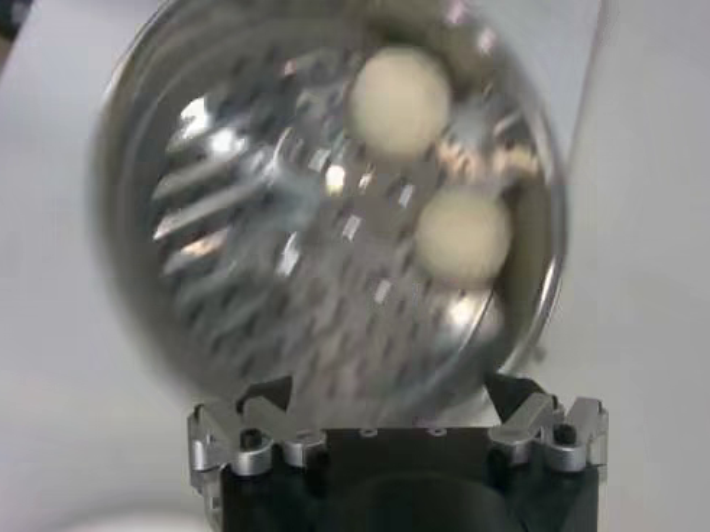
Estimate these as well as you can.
From where this photo was taken, how far away is the point at (430, 445)? [centimetres] Answer: That's 15.5 cm.
Length of the straight line joining the point at (2, 318) and the point at (29, 113)? [centimetres] Answer: 18.0 cm or so.
How far does the camera sit from the point at (29, 113)? [centimetres] Answer: Around 42.8 cm.
How much distance separates the camera from the point at (216, 169)? [centimetres] Answer: Roughly 32.3 cm from the viewpoint.
